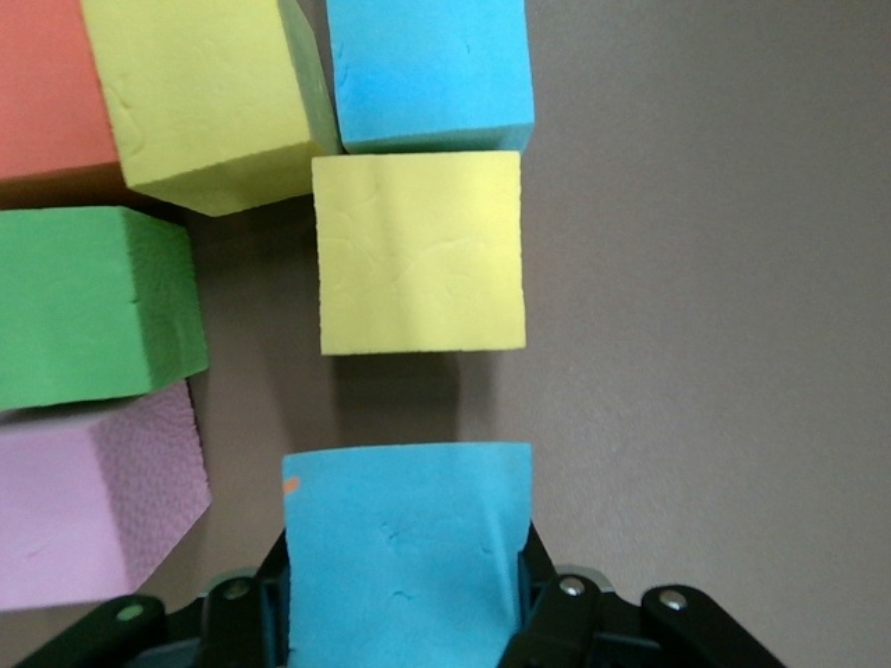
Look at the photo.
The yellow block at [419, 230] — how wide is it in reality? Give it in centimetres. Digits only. 6.0
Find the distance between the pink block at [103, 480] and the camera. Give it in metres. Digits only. 0.165
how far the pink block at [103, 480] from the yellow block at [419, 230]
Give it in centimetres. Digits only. 12.4
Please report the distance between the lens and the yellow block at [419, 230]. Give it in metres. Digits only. 0.161
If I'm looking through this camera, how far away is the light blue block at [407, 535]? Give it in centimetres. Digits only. 12.7
